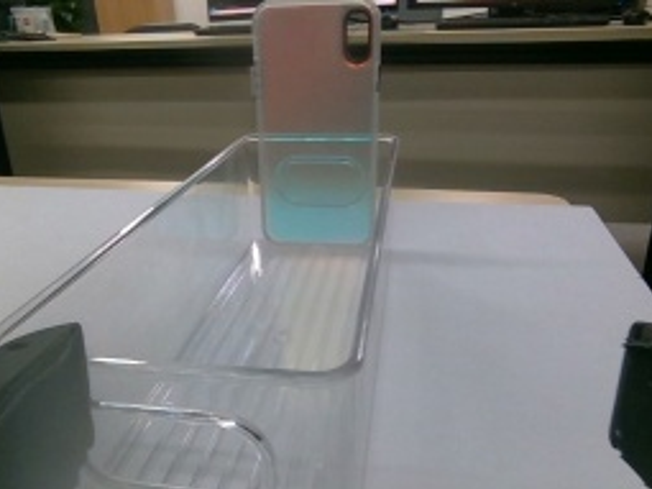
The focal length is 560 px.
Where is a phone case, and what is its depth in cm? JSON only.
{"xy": [315, 34], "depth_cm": 31.7}
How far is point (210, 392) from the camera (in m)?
0.13
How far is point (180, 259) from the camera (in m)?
0.26
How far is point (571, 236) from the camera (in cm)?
37.4
